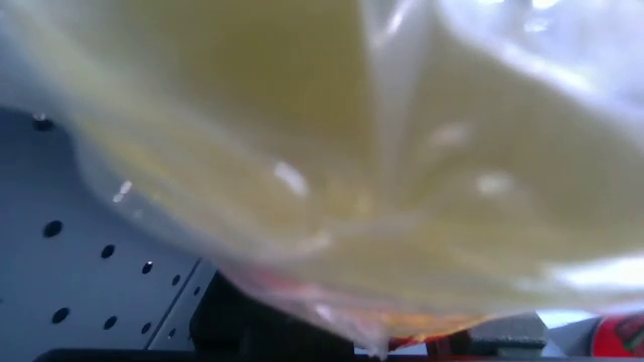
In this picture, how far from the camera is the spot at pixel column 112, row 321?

0.135 m

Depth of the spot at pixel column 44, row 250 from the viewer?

0.101 m

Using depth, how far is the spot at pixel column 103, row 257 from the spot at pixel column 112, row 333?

0.039 m

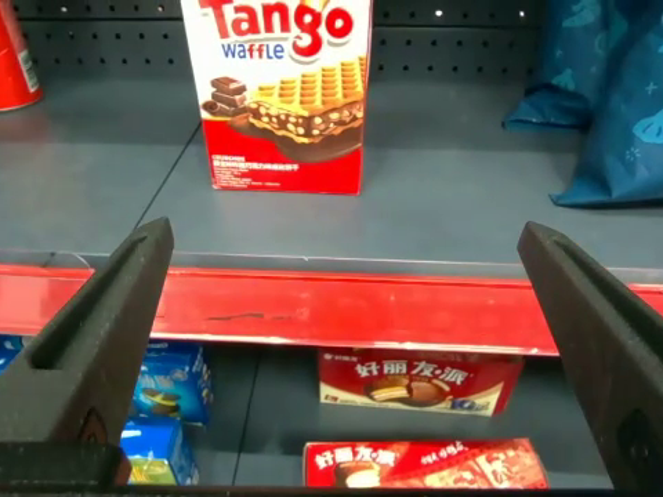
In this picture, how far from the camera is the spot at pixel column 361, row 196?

0.305 m

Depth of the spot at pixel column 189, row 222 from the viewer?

0.277 m

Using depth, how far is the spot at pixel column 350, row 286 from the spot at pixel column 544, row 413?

0.537 m

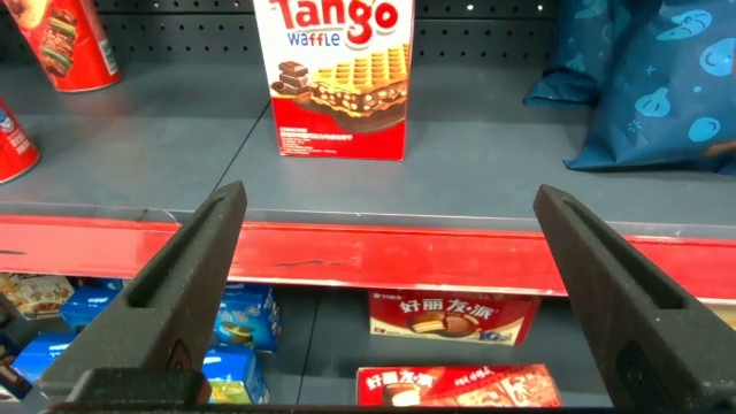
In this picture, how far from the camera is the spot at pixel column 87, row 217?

0.260 m

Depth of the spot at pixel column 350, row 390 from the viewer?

0.570 m

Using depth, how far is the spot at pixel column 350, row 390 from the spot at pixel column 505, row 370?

0.231 m

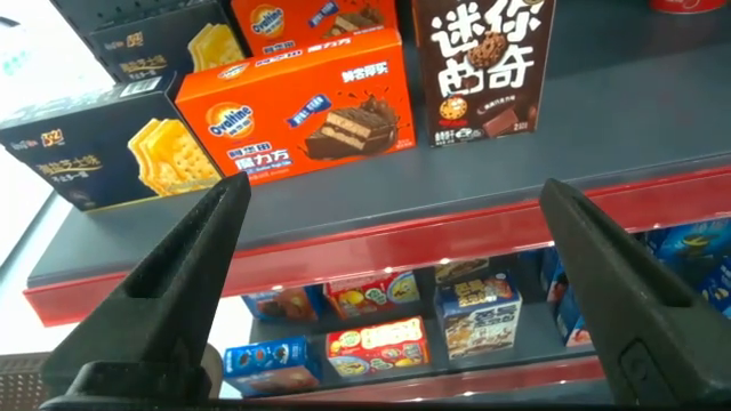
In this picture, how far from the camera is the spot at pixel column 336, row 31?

0.426 m

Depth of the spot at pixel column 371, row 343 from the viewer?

0.561 m

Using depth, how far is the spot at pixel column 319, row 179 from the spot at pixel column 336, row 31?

0.201 m

